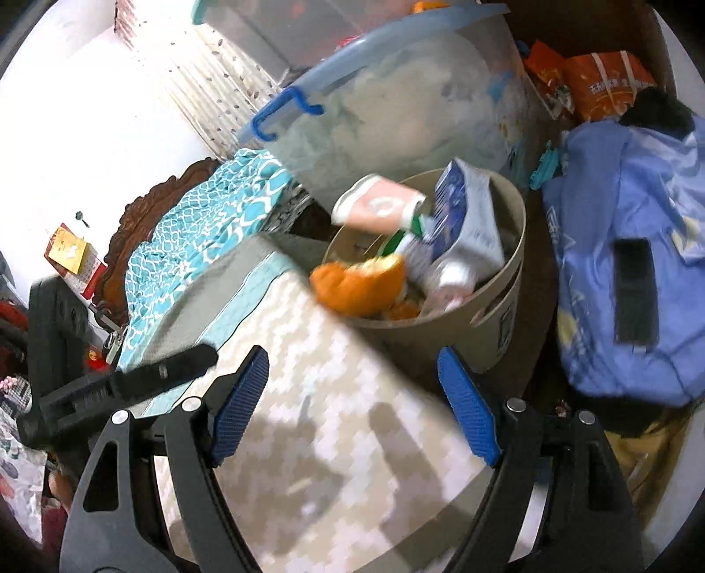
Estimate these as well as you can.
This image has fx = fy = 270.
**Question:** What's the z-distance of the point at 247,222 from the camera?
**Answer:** 23.6 inches

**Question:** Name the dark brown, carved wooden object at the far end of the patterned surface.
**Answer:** It is a headboard.

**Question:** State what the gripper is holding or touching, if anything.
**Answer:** Nothing

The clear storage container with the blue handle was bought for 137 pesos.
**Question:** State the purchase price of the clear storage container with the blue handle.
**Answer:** 137 pesos

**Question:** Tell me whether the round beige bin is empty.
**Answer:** No, the round beige bin has several items in it.

